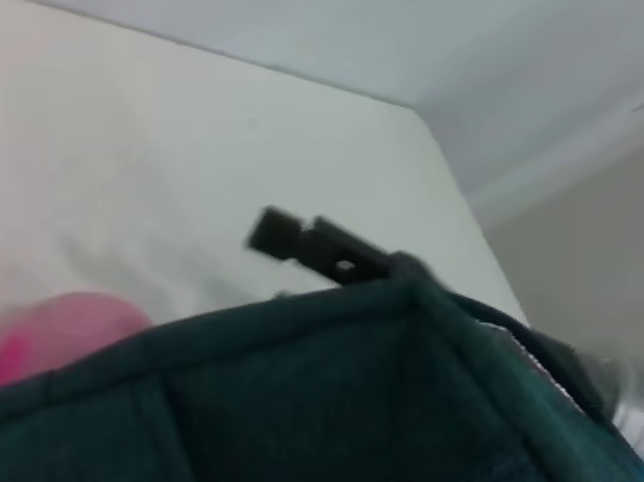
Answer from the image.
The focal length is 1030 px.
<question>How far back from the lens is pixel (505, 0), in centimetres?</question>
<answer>74.1</answer>
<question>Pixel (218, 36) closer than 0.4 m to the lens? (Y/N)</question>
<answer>N</answer>
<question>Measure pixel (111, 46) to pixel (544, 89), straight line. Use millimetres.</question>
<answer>572</answer>
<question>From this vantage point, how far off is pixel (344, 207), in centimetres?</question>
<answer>67.8</answer>
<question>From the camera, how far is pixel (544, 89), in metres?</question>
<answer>1.002</answer>
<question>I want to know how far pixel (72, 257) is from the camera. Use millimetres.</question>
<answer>435</answer>
